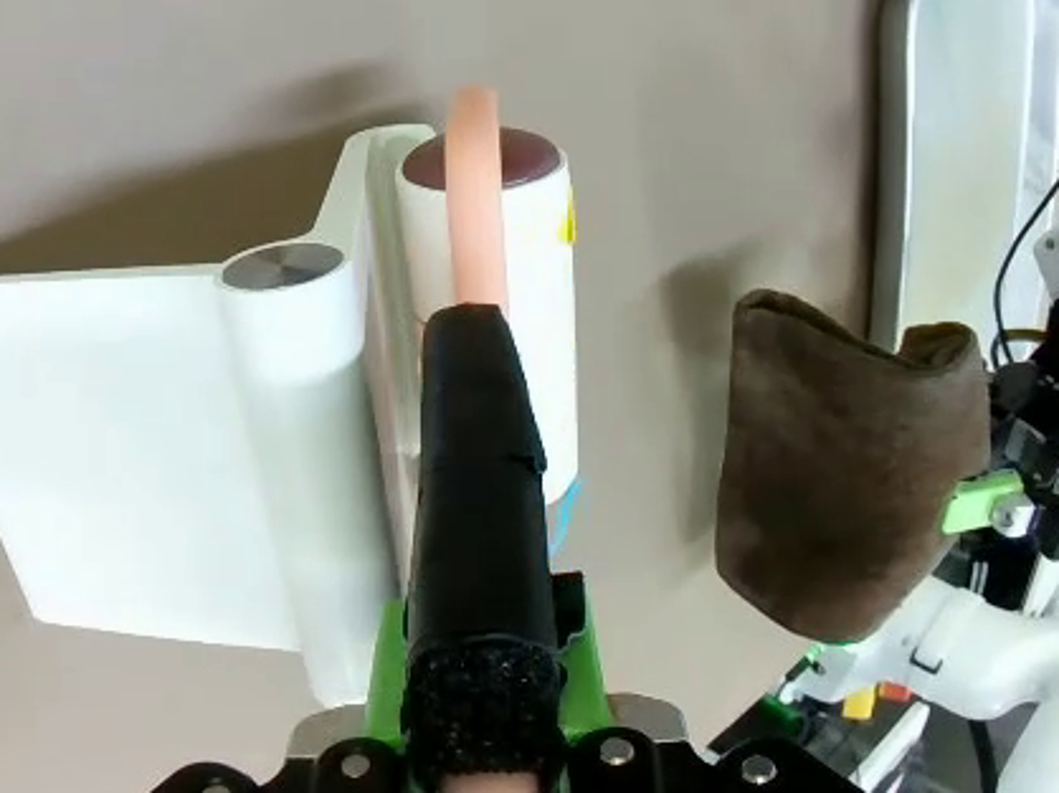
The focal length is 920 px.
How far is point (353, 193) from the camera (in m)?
0.20
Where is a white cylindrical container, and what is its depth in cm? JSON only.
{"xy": [295, 310], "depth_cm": 15.8}
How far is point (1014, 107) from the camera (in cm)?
54.0
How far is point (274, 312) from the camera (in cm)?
15.8
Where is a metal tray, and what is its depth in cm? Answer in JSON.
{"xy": [976, 24], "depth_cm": 46.8}
